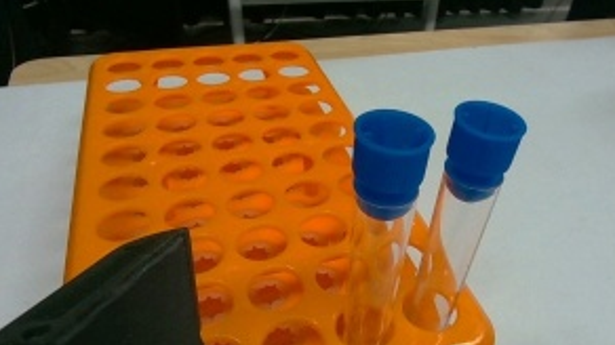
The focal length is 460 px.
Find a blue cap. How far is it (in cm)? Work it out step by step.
Position in the image: (394, 135)
Endpoints: (369, 216), (400, 111)
Apparent span = √((400 − 369)² + (216 − 111)²) = 109 px
Physical span ≈ 2.3 cm
Distance = focal length × physical span / apparent span = 460 × 2.3 / 109 = 9.7 cm
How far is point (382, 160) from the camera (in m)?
0.089
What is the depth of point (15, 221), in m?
0.226
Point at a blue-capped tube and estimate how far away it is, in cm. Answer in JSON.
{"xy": [489, 127], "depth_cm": 10.4}
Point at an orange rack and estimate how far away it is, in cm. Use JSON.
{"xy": [217, 144], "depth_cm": 21.2}
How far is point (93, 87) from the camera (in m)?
0.234
